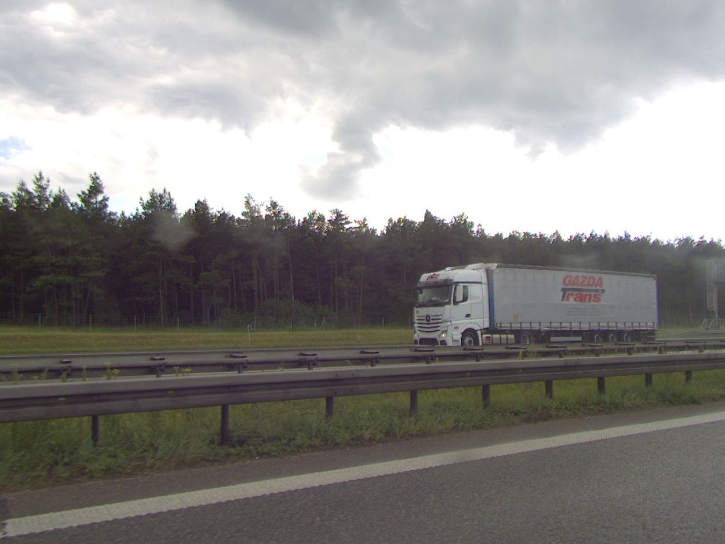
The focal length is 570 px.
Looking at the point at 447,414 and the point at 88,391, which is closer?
the point at 88,391

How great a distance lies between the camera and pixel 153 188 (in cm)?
5184

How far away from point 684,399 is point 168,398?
26.2 ft

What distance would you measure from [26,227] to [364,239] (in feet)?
106

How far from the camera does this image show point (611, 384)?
9.48 meters

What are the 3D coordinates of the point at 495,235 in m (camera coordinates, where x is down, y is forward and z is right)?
(-4.57, 78.66, 17.60)

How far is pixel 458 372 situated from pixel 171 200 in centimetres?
5099

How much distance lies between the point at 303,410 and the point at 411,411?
1335 millimetres

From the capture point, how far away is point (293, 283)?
69.8 meters

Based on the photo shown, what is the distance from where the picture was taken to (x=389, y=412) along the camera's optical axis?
6.84 m

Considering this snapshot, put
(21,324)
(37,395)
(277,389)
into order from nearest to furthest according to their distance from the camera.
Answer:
1. (37,395)
2. (277,389)
3. (21,324)

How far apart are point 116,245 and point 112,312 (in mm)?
7784

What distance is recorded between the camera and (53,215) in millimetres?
45309

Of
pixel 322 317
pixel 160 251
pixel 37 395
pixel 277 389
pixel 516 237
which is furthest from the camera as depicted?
pixel 516 237

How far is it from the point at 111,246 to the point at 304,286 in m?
27.0

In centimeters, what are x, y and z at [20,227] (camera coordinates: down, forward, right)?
(-372, 4624, -2917)

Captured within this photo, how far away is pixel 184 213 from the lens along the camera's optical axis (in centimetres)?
5658

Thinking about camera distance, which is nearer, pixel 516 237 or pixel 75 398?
pixel 75 398

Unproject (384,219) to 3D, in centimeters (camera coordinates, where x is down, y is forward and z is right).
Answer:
(-569, 6555, 239)

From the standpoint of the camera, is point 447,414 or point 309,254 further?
point 309,254

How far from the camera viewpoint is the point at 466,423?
6981 mm

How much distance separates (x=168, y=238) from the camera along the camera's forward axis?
48313 millimetres

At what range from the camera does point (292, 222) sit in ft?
194
